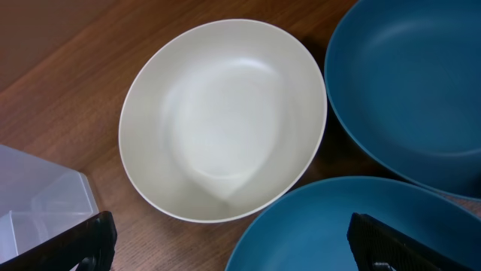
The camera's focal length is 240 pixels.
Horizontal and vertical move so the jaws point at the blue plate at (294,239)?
0.048 meters right, 0.095 meters down
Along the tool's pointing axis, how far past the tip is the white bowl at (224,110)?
0.191 meters
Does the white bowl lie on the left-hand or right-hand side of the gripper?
left
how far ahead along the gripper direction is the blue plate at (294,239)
0.079 meters
